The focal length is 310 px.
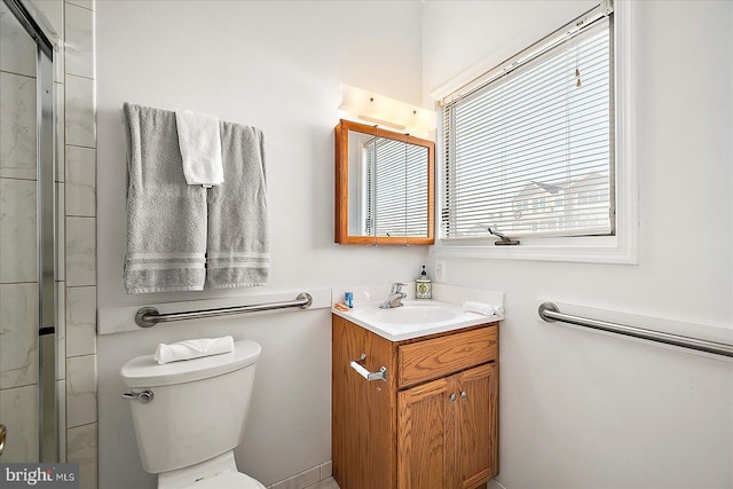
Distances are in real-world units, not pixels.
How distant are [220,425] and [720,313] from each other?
5.12 feet

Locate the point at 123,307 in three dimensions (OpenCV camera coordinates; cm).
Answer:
(-88, 23, 110)

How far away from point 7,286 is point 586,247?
70.1 inches

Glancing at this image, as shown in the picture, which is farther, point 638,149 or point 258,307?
point 258,307

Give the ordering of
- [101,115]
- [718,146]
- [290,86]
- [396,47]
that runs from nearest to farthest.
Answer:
[718,146], [101,115], [290,86], [396,47]

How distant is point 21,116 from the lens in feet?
2.88

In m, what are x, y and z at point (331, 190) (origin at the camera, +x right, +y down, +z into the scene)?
(-0.17, -0.27, 1.53)

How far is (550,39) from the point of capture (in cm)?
122

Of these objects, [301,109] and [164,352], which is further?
[301,109]

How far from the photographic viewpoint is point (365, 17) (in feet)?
5.42

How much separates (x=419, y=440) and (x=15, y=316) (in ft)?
4.36

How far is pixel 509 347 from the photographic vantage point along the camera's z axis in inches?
53.6

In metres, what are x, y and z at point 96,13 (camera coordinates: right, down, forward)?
(-0.96, -0.82, 1.08)

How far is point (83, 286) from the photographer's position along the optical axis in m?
1.04

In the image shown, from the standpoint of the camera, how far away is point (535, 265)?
1.26 metres

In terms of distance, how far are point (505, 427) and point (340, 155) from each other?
1468 mm

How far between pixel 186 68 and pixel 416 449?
1726 millimetres

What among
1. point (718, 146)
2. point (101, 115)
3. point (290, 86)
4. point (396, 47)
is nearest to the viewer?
point (718, 146)

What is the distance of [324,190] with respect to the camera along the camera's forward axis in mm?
1513

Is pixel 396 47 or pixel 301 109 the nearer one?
pixel 301 109

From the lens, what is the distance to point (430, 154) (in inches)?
68.7

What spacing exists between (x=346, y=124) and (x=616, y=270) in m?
1.24

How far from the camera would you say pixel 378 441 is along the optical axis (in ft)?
3.78
